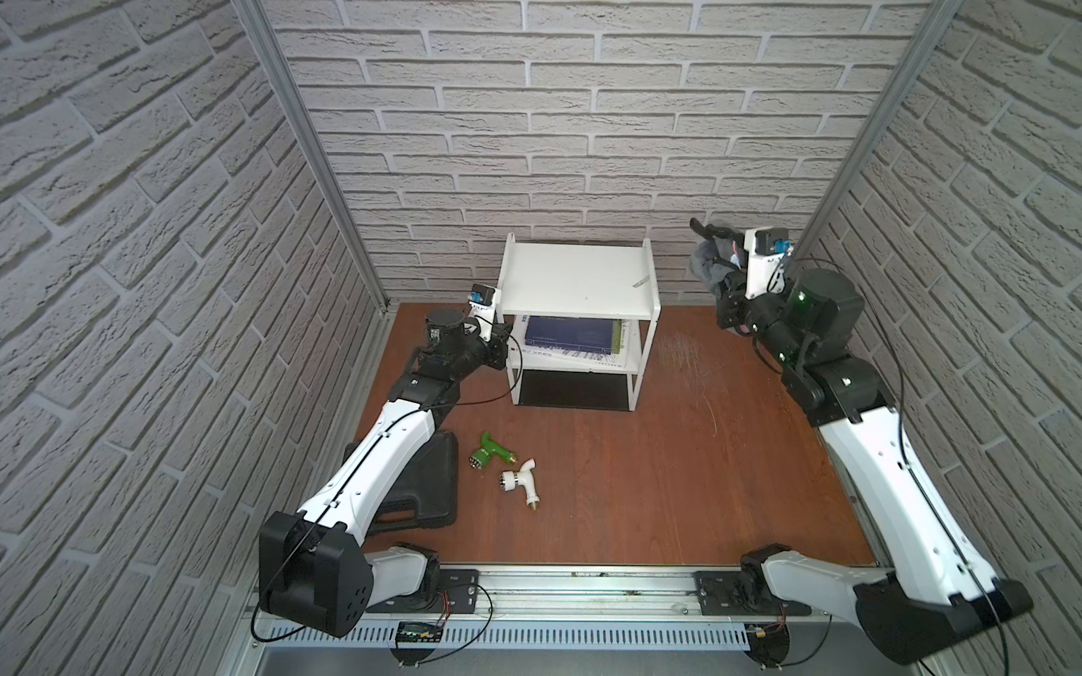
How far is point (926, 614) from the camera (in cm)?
37.6
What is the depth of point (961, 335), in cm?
67.4
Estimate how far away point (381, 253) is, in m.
1.128
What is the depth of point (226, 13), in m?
0.678
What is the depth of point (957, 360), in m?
0.681
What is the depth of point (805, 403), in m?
0.465
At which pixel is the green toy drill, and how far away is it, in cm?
(480, 458), 88.6 cm
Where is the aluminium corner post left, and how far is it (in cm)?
(256, 16), 70.6 cm
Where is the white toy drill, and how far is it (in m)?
(523, 476), 0.872 m
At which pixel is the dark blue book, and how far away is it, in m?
(588, 334), 0.886 m
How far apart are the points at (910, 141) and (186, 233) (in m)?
1.252
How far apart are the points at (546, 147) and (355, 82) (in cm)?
39.8
